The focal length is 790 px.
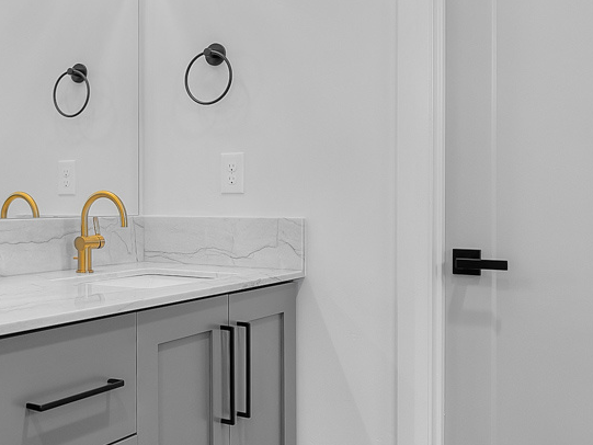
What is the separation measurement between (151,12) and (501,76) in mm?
1050

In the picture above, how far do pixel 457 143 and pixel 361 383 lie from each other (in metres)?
0.66

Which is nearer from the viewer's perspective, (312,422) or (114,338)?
(114,338)

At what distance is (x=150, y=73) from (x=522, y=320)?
1.26 metres

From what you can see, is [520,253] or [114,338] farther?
[520,253]

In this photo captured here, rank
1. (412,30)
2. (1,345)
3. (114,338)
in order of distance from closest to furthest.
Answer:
(1,345)
(114,338)
(412,30)

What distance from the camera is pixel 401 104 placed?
2.05 metres

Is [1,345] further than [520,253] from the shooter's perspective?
No

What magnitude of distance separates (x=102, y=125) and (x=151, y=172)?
23cm

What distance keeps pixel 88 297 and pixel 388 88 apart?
0.98 m

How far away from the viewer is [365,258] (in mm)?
2124

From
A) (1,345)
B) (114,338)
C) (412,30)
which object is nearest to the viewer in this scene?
(1,345)

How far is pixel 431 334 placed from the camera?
207cm

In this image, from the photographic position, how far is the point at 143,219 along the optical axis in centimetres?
241

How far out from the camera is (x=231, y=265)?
229 centimetres

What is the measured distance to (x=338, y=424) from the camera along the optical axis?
2169mm

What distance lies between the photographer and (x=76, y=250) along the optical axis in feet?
7.08

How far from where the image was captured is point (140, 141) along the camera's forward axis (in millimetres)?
2428

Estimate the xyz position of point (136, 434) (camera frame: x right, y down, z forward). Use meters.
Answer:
(-0.32, 0.41, 1.52)

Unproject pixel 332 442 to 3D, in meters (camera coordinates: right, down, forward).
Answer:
(0.07, 0.58, 2.18)

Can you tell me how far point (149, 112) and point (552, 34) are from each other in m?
1.13

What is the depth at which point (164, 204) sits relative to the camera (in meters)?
2.41

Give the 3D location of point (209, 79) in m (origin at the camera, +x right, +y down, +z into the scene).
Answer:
(-0.27, -0.43, 2.34)
